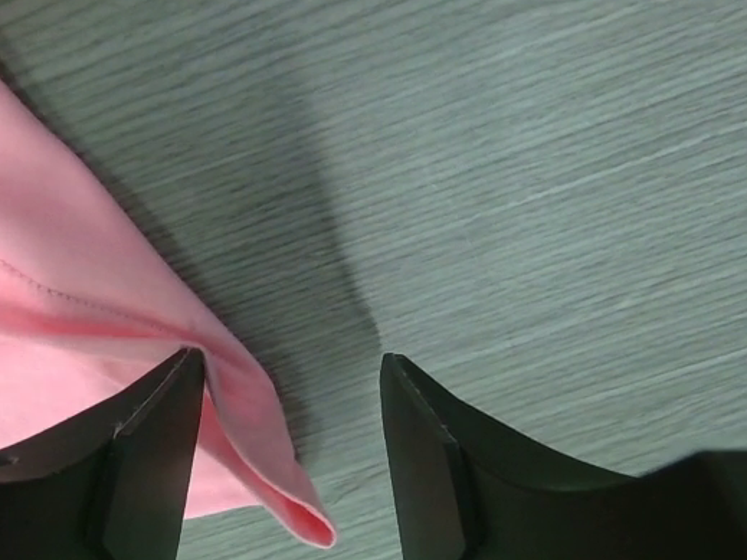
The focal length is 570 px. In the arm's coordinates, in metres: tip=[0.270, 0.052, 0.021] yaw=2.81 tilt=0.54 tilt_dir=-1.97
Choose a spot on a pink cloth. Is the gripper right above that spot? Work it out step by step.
Pink cloth: at (3, 300)
Where the gripper would land: (287, 350)
Offset right in the picture ~ -0.072 m
Offset up in the picture ~ 0.019 m
Picture right, in the arm's axes = (cos(yaw), sin(yaw)) = (cos(2.81), sin(2.81)) = (-0.946, 0.326)
Picture up, in the arm's axes = (-sin(yaw), cos(yaw)) = (-0.326, -0.946)
Move = offset right * picture right + offset up * picture up = -0.072 * (-0.946, 0.326) + 0.019 * (-0.326, -0.946) = (0.062, -0.041) m
Target = tip + move = (0.270, 0.052) + (0.062, -0.041) = (0.332, 0.011) m
Distance to move = sqrt(0.062**2 + (-0.041)**2) = 0.074 m
Lined up (within 0.02 m)? 0.074 >= 0.02, so no
